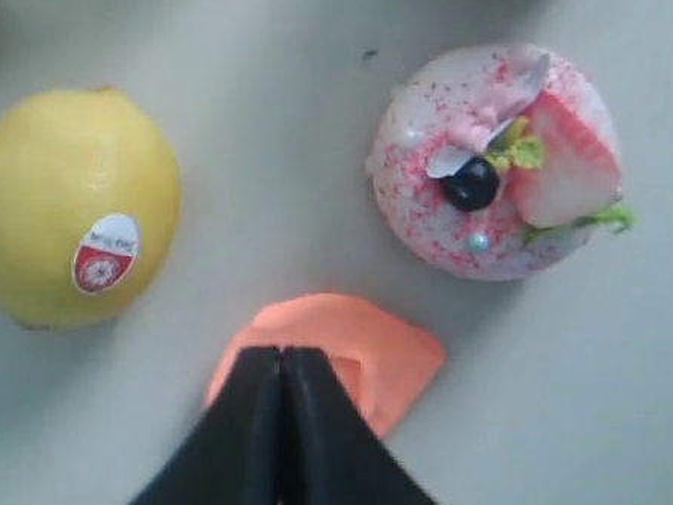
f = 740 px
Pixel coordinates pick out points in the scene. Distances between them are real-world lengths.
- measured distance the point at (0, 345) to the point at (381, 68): 16 cm
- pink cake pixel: (495, 165)
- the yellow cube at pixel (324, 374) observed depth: not in frame
